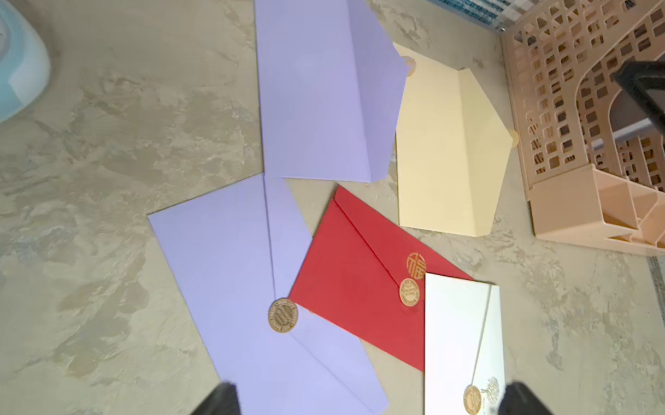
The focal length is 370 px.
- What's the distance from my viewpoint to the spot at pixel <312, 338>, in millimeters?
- 307 mm
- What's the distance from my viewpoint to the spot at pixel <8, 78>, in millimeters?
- 240 mm
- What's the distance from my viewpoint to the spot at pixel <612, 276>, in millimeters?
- 525 mm
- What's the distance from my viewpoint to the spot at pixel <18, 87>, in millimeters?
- 248 mm
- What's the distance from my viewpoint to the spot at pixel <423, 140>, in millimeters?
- 419 mm
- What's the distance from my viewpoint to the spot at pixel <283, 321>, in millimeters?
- 302 mm
